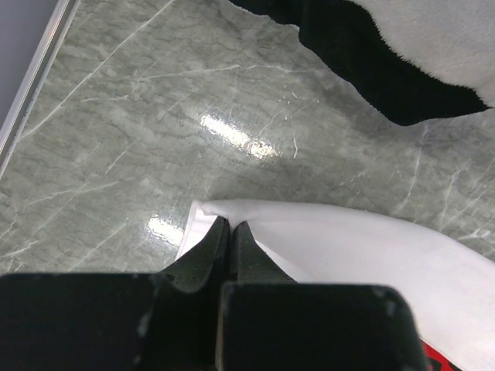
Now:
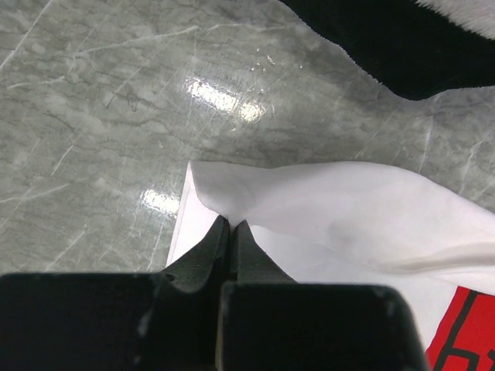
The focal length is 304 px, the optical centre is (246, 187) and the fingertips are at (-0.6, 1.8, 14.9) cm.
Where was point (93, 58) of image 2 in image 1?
[154, 83]
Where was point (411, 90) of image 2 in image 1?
[401, 116]
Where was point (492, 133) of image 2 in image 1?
[469, 164]
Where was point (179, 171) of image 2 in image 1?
[213, 178]
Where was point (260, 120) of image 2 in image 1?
[283, 140]
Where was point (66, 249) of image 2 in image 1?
[108, 238]
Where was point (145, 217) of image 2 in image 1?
[179, 215]
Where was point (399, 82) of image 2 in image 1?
[392, 110]
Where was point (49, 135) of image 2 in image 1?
[108, 140]
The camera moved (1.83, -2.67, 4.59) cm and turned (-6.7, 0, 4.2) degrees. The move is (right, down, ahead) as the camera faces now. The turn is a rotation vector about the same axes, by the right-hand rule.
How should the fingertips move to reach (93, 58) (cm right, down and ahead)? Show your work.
In image 1: (154, 83)
Lens distortion: small
Corrected for the turn = (154, 83) rotated by (6.7, 0, -4.2) degrees = (141, 49)
Shift in x = 141 - 93 = 48 px
Pixels from centre = 141 - 246 = -105 px
Depth = (focal length * move right - pixels from centre * move ahead) / shift = (304 * 1.83 - (-105) * 4.59) / 48 = (556.32 - (-481.95)) / 48 = 1038.27 / 48 = 21.6 cm
Right of the camera ≈ -10.9 cm
Down from the camera ≈ -9.4 cm
Offset = (right, down, depth) - fingertips = (-10.9, -9.4, 21.6) - (-0.6, 1.8, 14.9) = (-10.3, -11.2, 6.7) cm
Would closing now pinch that exact spot? no
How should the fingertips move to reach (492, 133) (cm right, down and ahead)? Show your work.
In image 1: (469, 164)
Lens distortion: small
Corrected for the turn = (469, 164) rotated by (6.7, 0, -4.2) degrees = (470, 111)
Shift in x = 470 - 492 = -22 px
Pixels from centre = 470 - 246 = 224 px
Depth = (focal length * move right - pixels from centre * move ahead) / shift = (304 * 1.83 - 224 * 4.59) / (-22) = (556.32 - 1028.16) / (-22) = -471.84 / (-22) = 21.4 cm
Right of the camera ≈ 17.6 cm
Down from the camera ≈ -3.9 cm
Offset = (right, down, depth) - fingertips = (17.6, -3.9, 21.4) - (-0.6, 1.8, 14.9) = (18.2, -5.7, 6.5) cm
Would closing now pinch that exact spot? no
